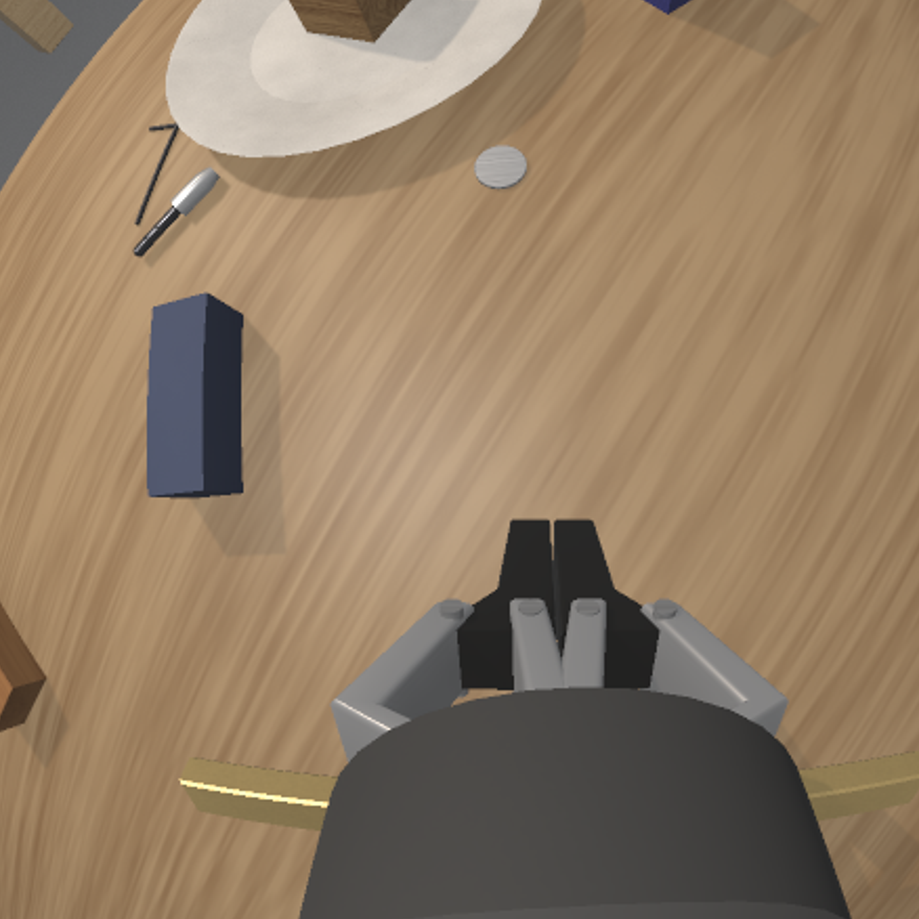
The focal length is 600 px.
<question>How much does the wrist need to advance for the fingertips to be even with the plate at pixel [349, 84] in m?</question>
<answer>~0.159 metres.</answer>
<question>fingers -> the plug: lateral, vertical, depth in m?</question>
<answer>Left by 0.167 metres, up by 0.100 metres, forward by 0.131 metres.</answer>
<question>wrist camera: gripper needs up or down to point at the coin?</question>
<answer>Up.</answer>
